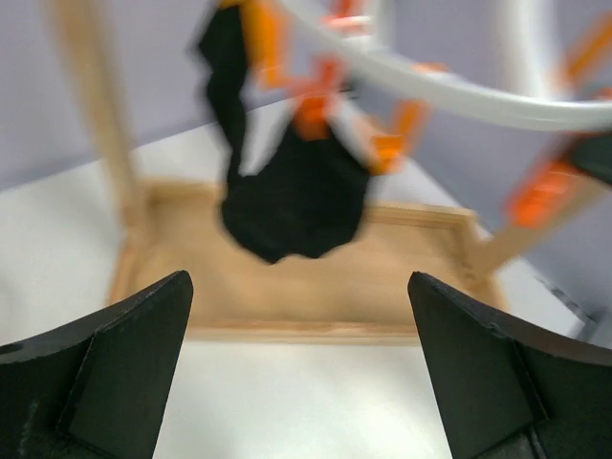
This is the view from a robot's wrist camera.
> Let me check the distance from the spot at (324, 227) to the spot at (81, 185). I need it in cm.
48 cm
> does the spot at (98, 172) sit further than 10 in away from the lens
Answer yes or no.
yes
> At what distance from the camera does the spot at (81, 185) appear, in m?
0.59 m
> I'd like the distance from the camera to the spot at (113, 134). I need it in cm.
32 cm
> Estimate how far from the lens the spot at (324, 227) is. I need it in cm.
29 cm
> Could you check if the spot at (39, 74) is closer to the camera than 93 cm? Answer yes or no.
yes
